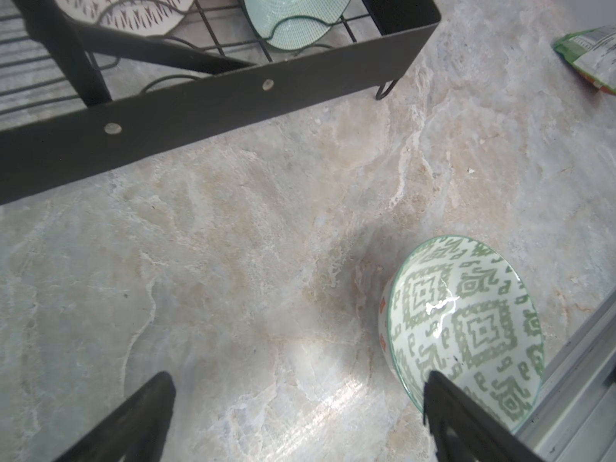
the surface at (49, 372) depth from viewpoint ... 15.2cm
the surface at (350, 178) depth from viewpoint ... 24.2cm
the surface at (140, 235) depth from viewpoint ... 18.4cm
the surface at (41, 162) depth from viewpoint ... 13.8cm
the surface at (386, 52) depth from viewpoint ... 20.7cm
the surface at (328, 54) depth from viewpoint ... 17.7cm
